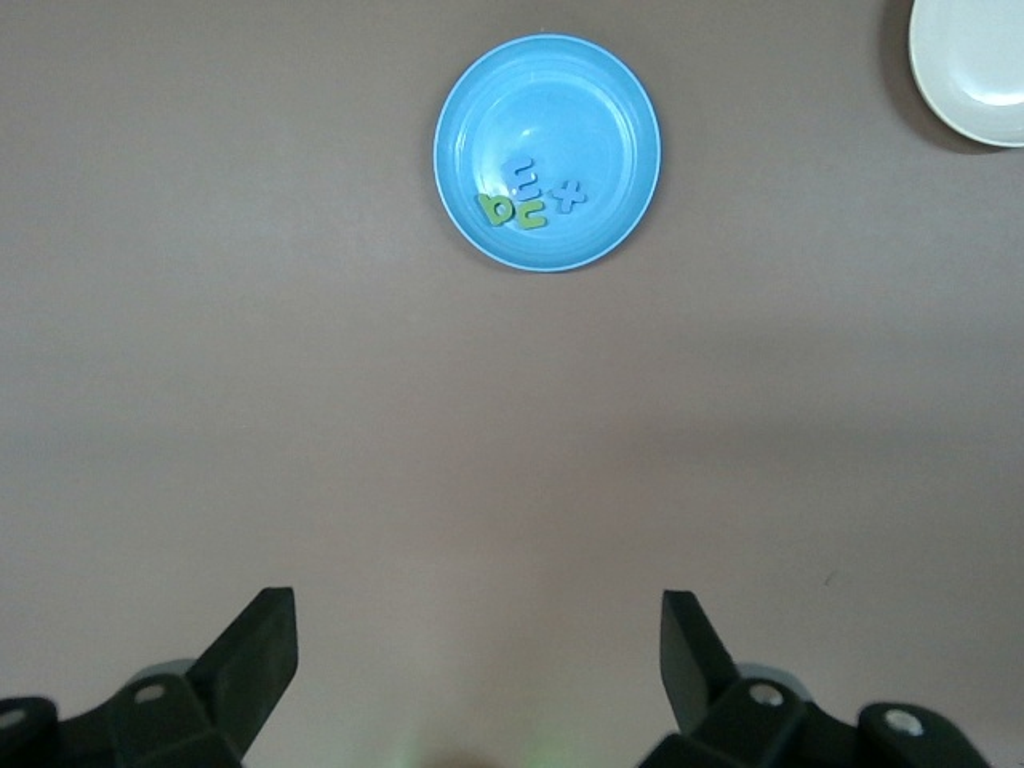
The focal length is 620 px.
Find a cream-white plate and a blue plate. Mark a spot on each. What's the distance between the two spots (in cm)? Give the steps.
Cream-white plate: at (976, 66), depth ≈ 53.1 cm
Blue plate: at (552, 112), depth ≈ 55.4 cm
Difference across the image ≈ 36.5 cm
Depth difference = 55.4 − 53.1 = 2.3 cm
Straight-line distance = √(difference across the image² + depth difference²) = √(36.5² + 2.3²) = 36.6 cm
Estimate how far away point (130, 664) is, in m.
0.691
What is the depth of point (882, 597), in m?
0.637
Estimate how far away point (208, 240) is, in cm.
59.5
